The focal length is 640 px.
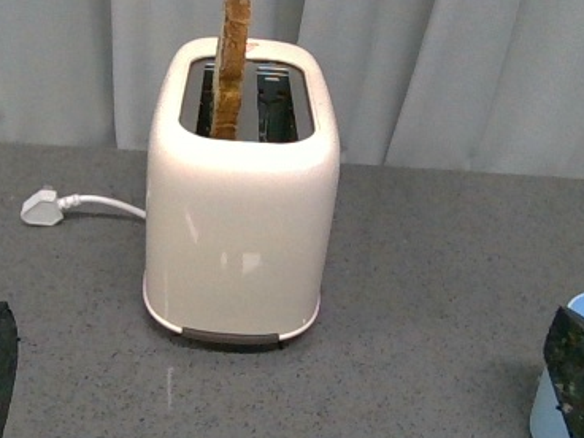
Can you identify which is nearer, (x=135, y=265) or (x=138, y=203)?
(x=135, y=265)

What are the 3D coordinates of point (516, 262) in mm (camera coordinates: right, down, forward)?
(205, 40, 609)

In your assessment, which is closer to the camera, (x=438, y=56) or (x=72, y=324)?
(x=72, y=324)

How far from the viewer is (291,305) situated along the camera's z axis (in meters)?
0.452

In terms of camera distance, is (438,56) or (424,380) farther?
(438,56)

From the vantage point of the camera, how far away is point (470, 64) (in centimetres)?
66.0

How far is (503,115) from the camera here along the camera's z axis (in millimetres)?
708

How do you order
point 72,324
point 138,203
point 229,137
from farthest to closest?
point 138,203, point 72,324, point 229,137

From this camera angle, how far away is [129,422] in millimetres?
403

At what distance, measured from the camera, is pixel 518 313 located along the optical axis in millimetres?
547

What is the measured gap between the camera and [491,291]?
56.7 centimetres

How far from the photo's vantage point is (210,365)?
1.483 ft

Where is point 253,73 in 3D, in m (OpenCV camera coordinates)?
(-0.030, -0.112, 0.486)

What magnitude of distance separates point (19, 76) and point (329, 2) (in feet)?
1.091

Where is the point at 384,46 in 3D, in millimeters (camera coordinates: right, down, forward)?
(94, -177, 663)

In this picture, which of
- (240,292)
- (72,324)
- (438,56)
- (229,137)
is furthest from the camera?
(438,56)

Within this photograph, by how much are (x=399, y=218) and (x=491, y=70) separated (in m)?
0.178

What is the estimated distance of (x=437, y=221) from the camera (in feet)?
2.138

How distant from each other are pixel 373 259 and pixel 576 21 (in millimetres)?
314

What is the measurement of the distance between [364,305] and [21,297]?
276 mm

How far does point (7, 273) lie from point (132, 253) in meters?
0.106

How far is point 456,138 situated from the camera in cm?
71.4

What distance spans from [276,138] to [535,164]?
387 mm
